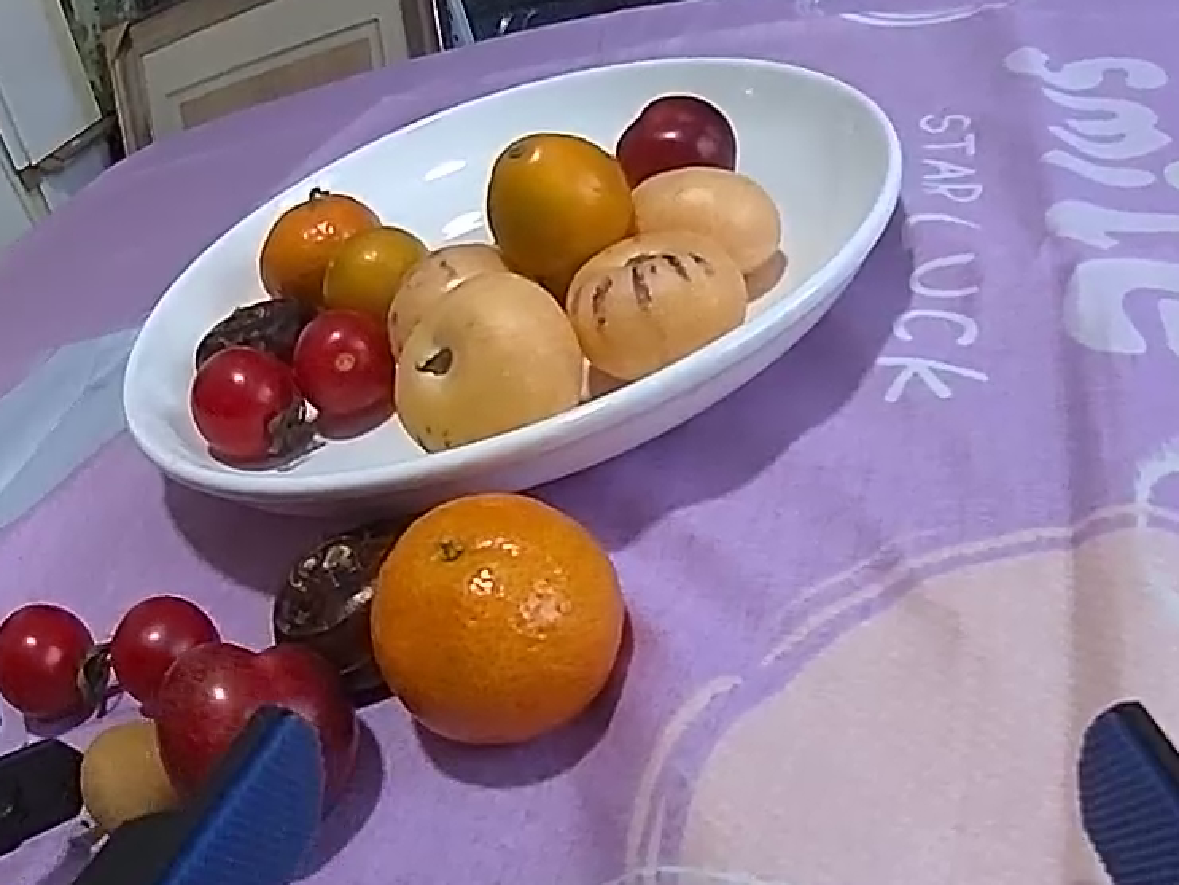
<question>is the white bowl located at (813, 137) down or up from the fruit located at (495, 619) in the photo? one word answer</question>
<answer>up</answer>
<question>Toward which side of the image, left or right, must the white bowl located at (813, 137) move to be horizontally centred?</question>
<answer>left</answer>
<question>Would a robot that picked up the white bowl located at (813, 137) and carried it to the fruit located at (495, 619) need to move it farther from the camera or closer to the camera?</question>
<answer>closer</answer>
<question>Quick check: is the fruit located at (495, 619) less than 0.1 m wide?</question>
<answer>Yes</answer>
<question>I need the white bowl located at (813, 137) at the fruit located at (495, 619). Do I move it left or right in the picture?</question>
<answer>left</answer>
